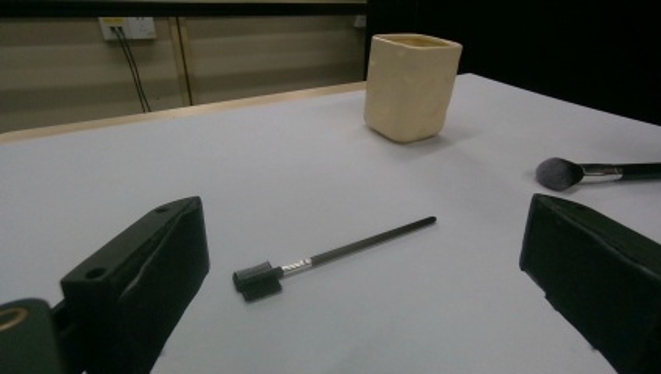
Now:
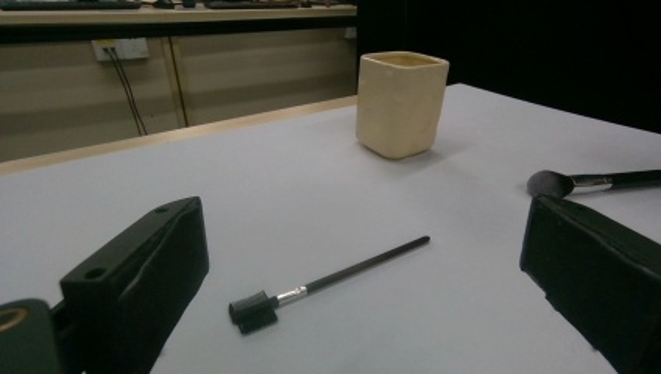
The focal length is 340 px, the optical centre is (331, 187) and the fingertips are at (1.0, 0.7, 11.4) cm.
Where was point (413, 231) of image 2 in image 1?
[419, 211]
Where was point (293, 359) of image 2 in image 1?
[297, 328]
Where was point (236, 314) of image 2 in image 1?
[240, 282]
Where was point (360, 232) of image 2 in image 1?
[366, 211]
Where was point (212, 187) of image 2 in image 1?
[217, 165]
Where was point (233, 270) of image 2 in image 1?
[235, 242]
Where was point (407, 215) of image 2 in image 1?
[413, 197]
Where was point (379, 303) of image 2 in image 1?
[384, 278]
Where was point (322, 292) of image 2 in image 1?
[327, 265]
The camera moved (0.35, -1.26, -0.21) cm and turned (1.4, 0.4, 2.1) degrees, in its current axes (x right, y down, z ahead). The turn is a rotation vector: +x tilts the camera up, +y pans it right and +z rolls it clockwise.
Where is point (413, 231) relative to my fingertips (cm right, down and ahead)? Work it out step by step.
In image 1: (419, 211)
Lens distortion: small
Corrected for the turn = (419, 211) rotated by (-1.4, -0.4, -2.1) degrees = (418, 216)
Parallax in y = 216 − 231 = -15 px
Pixels from centre = 216 − 187 = 29 px
Depth = (focal length × move down − pixels from centre × move ahead) ÷ parallax = (340 × (-1.26) − 29 × (-0.21)) ÷ (-15) = (-428.4 − (-6.09)) ÷ (-15) = -422.31 ÷ (-15) = 28.2 cm
Right of the camera = (x − centre x) × depth ÷ focal length = (413 − 331) × 28.2 ÷ 340 = 6.8 cm
Down from the camera = (y − centre y) × depth ÷ focal length = (231 − 187) × 28.2 ÷ 340 = 3.6 cm
From the fingertips = (right, down, depth) − fingertips = (6.8, 3.6, 28.2) − (1.0, 0.7, 11.4) = (5.8, 2.9, 16.8) cm
Between the fingers? no
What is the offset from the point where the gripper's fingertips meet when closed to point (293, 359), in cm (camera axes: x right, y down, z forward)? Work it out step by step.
In image 1: (297, 328)
Lens distortion: small
Corrected for the turn = (297, 328) rotated by (-1.4, -0.4, -2.1) degrees = (300, 339)
Parallax in y = 339 − 359 = -20 px
Pixels from centre = 339 − 187 = 152 px
Depth = (focal length × move down − pixels from centre × move ahead) ÷ parallax = (340 × (-1.26) − 152 × (-0.21)) ÷ (-20) = (-428.4 − (-31.92)) ÷ (-20) = -396.48 ÷ (-20) = 19.8 cm
Right of the camera = (x − centre x) × depth ÷ focal length = (293 − 331) × 19.8 ÷ 340 = -2.2 cm
Down from the camera = (y − centre y) × depth ÷ focal length = (359 − 187) × 19.8 ÷ 340 = 10.0 cm
From the fingertips = (right, down, depth) − fingertips = (-2.2, 10.0, 19.8) − (1.0, 0.7, 11.4) = (-3.2, 9.3, 8.4) cm
Between the fingers? no
